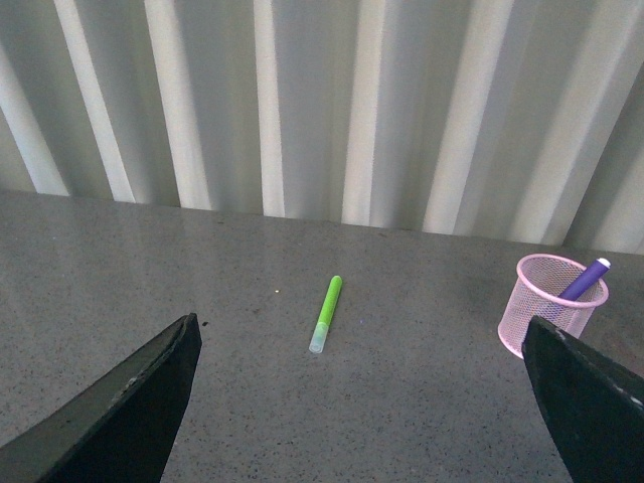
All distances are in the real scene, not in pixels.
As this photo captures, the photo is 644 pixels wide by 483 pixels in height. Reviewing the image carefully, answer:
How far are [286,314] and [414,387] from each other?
17.8cm

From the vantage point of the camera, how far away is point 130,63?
64.0 cm

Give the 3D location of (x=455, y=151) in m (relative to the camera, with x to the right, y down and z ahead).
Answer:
(0.207, -0.148, 0.616)

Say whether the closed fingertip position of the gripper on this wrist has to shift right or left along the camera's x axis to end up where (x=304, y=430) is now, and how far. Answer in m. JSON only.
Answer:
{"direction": "left", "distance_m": 0.024}

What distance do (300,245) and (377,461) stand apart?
36.9 cm

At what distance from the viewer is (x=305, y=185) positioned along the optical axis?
2.309 ft

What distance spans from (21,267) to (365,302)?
491 mm

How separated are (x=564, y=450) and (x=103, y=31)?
729mm

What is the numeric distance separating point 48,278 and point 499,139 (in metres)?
0.69

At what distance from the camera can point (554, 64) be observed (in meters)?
0.56

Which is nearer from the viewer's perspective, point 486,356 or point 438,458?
point 438,458

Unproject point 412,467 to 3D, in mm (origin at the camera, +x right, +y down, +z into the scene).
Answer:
(79, 189, 343)

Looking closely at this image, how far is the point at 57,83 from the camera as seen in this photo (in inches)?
26.47

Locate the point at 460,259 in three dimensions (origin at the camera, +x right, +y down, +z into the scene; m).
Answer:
(0.221, 0.019, 0.634)

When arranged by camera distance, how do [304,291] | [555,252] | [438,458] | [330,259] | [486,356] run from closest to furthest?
[438,458]
[486,356]
[304,291]
[330,259]
[555,252]

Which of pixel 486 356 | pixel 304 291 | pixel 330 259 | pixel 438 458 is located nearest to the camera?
pixel 438 458

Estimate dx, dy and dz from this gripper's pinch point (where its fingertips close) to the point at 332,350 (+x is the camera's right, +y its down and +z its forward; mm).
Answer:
(5, 96, 356)

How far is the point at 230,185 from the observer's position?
74.5cm

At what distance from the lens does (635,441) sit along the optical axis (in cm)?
6.9

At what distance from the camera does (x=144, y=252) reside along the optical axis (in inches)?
24.16

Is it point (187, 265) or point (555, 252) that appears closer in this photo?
point (187, 265)

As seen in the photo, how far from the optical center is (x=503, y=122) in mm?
598

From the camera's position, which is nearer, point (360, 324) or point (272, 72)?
point (360, 324)

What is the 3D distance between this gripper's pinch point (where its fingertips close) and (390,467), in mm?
299

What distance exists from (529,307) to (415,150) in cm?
32.3

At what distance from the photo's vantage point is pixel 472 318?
51.3 centimetres

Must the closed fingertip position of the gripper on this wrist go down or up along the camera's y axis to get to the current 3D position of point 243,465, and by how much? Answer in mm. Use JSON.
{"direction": "down", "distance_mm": 164}
